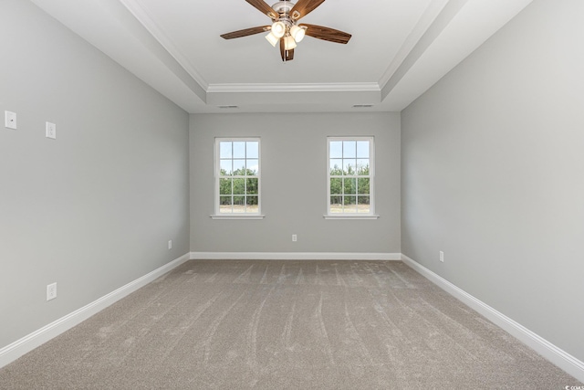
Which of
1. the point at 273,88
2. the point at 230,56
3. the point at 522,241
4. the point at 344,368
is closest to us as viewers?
the point at 344,368

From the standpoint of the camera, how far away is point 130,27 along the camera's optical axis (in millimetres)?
2684

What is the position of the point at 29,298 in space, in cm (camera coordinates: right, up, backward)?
(-195, -77, -227)

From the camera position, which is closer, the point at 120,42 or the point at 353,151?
the point at 120,42

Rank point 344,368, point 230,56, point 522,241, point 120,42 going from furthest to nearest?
point 230,56 > point 120,42 > point 522,241 > point 344,368

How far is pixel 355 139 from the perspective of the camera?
211 inches

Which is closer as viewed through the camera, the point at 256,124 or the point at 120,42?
the point at 120,42

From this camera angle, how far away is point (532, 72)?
2.27m

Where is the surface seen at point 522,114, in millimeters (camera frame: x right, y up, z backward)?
(1798, 627, -2377)

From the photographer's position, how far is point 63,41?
8.42 ft

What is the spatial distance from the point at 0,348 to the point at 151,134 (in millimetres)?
2750

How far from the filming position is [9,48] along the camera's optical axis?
2100 mm

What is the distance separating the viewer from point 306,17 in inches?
118

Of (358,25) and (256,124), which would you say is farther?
(256,124)

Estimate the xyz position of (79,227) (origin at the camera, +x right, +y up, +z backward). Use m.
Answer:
(-1.94, -0.30, -2.78)

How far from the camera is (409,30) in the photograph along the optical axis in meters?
3.17

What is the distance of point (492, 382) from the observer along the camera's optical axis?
1871 millimetres

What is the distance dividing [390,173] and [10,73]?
489 cm

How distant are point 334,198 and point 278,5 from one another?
138 inches

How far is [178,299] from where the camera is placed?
3.35 metres

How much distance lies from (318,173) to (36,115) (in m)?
3.88

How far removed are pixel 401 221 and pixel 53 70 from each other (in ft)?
16.3

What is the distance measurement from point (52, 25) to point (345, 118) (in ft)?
13.3
